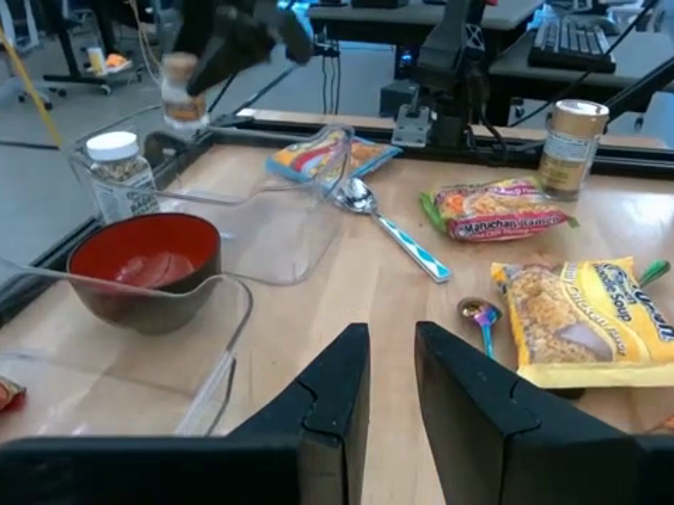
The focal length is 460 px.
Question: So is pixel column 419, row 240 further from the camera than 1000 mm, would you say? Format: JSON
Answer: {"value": false}

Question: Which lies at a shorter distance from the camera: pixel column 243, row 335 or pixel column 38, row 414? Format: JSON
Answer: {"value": "pixel column 38, row 414"}

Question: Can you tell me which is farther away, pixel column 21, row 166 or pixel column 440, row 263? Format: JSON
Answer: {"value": "pixel column 21, row 166"}

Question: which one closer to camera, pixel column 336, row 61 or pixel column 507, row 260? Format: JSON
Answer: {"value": "pixel column 507, row 260"}

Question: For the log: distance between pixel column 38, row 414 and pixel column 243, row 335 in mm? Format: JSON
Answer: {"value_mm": 147}

